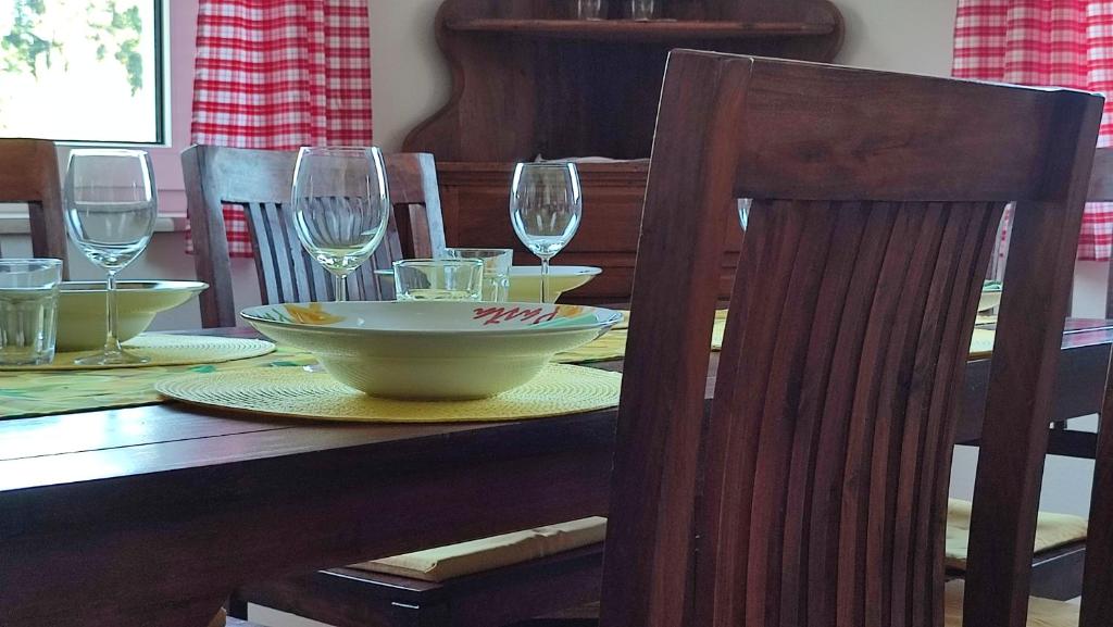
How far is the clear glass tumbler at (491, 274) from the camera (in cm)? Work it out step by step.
Edges: (444, 255), (513, 255)
Actual span ≈ 6.1 cm
Span in pixels = 513 - 444 = 69 px
Focal length ≈ 1320 px
Depth = focal length * actual span / span in pixels = 1320 * 6.1 / 69 = 116.7 cm
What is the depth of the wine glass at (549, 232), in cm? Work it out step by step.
Edges: (545, 161), (545, 302)
Actual span ≈ 14.8 cm
Span in pixels = 302 - 161 = 141 px
Depth = focal length * actual span / span in pixels = 1320 * 14.8 / 141 = 138.6 cm
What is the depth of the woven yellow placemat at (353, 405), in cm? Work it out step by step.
Edges: (162, 397), (621, 394)
Actual span ≈ 29.9 cm
Span in pixels = sqrt((621 - 162)^2 + (397 - 394)^2) = 459 px
Depth = focal length * actual span / span in pixels = 1320 * 29.9 / 459 = 86.0 cm
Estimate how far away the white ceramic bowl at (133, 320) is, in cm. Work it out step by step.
Edges: (59, 290), (208, 287)
Actual span ≈ 13.1 cm
Span in pixels = sqrt((208 - 59)^2 + (290 - 287)^2) = 149 px
Depth = focal length * actual span / span in pixels = 1320 * 13.1 / 149 = 116.1 cm
